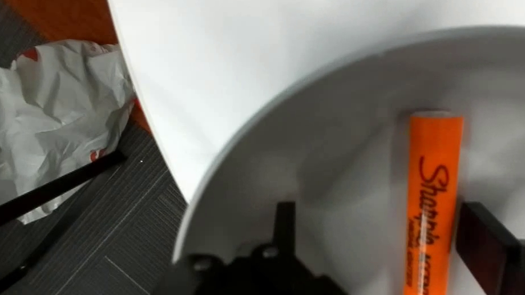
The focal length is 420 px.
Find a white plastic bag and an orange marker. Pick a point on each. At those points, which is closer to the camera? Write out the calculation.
White plastic bag: pixel (56, 119), depth ≈ 73.2 cm
Orange marker: pixel (433, 199), depth ≈ 16.0 cm
Compare the depths: 16.0 < 73.2
Closer to the camera: orange marker
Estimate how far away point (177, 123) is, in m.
0.182
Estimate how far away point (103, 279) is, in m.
1.092
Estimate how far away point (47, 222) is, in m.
1.055
